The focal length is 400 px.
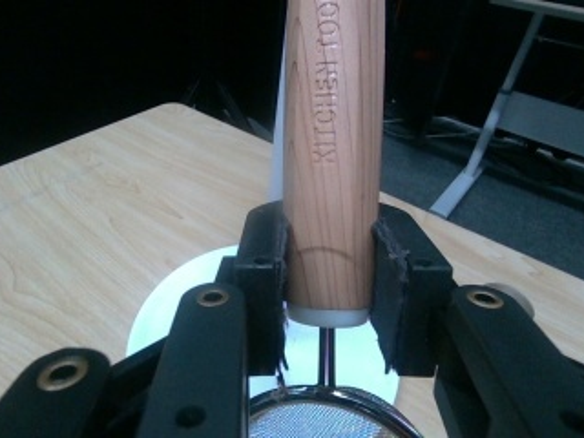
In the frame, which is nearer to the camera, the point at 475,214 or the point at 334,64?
the point at 334,64

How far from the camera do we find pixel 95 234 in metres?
0.398

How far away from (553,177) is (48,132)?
1.987m

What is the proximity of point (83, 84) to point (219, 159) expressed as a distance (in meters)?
1.033

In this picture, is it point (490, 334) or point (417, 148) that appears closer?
point (490, 334)

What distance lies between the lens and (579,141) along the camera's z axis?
1.398 metres

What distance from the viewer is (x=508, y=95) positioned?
1.454 m

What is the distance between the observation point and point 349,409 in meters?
0.088

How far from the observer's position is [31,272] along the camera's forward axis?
35.2 centimetres

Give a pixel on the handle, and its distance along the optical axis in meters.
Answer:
[333, 137], 0.091 meters

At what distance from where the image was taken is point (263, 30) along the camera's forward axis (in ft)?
4.942

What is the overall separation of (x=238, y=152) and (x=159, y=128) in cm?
13.1

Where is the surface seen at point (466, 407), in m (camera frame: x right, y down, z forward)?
(0.031, 0.033, 0.069)

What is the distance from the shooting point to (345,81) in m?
0.090

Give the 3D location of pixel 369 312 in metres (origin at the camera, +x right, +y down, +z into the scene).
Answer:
(0.019, 0.023, 0.097)

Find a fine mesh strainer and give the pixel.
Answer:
(329, 415)

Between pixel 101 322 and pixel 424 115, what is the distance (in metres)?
1.829

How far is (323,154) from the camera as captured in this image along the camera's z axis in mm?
92

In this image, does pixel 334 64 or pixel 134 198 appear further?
pixel 134 198
